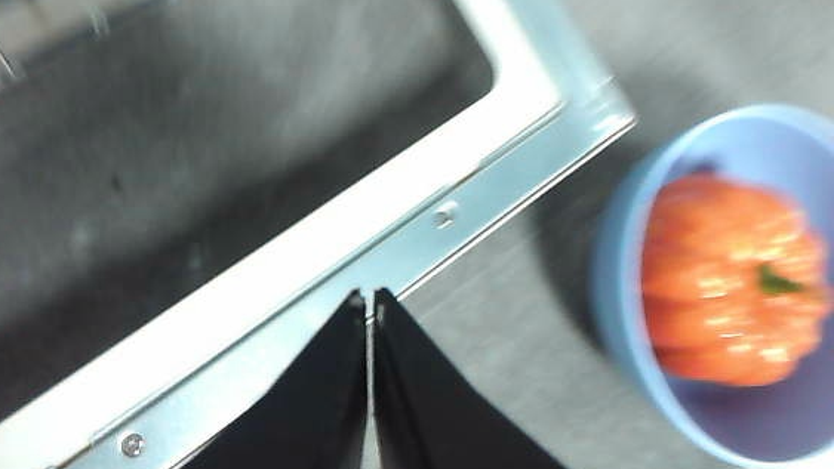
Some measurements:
- In this wrist-cam shot, is the orange pumpkin at (736, 295) on the left or the right side of the fingers?
= right
- Does the blue bowl at (772, 147) lie on the left-hand or right-hand side of the gripper?
= right
- What advance is still needed to bring the fingertips level with the blue bowl at (772, 147)? Measure in cm. Number only.
= 16.6
